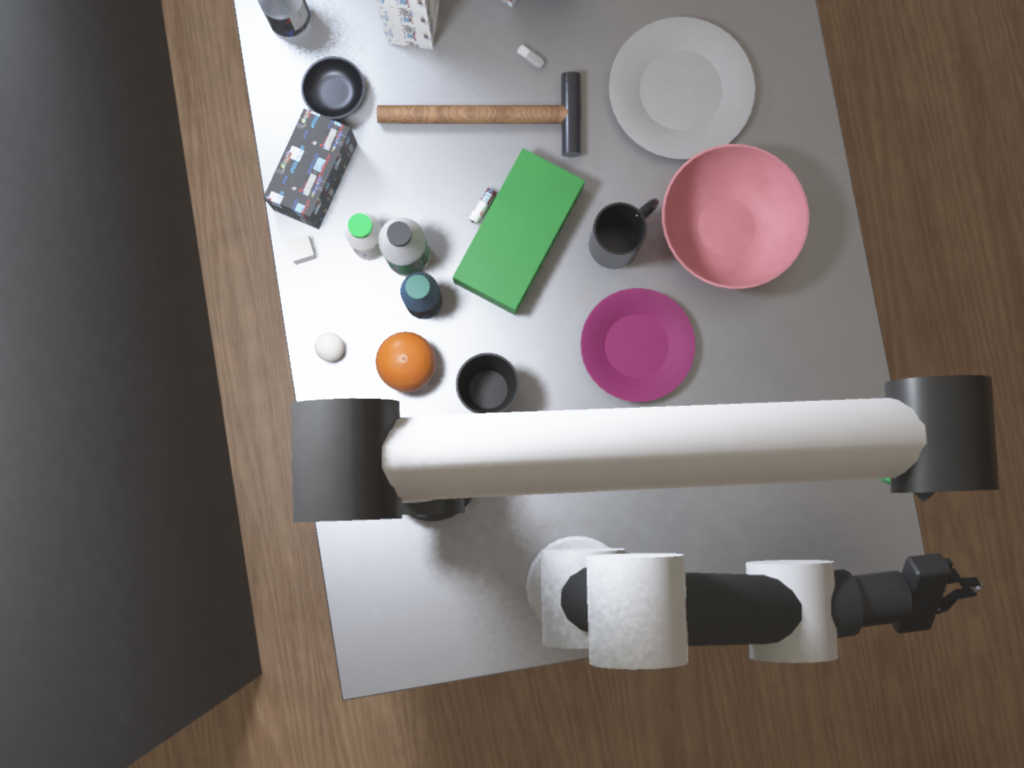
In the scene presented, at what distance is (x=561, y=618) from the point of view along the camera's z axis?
145.9 cm

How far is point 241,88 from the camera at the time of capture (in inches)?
94.72

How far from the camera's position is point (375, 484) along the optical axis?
3.394 feet

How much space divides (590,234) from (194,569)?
79.5cm

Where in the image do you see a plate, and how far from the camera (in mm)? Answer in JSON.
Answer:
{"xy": [637, 344], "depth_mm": 1711}

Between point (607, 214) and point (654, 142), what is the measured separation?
134 millimetres

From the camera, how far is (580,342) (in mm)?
1698

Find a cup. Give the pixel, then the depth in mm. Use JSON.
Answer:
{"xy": [487, 383], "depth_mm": 1706}

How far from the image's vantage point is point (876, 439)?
3.581 ft

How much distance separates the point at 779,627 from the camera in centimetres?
141.0

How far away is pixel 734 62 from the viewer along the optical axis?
5.705ft

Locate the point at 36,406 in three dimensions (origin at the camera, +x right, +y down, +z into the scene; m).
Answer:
(-0.515, 0.024, 1.397)

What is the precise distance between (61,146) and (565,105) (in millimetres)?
655

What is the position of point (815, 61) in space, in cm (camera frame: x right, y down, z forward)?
(41.2, -43.8, 175.1)

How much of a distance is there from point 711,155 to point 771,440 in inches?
27.38

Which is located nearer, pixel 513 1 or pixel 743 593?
pixel 743 593

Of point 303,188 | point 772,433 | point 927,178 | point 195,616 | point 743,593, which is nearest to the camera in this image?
point 772,433

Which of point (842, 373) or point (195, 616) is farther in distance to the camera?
point (195, 616)

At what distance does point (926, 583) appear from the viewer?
4.838 ft
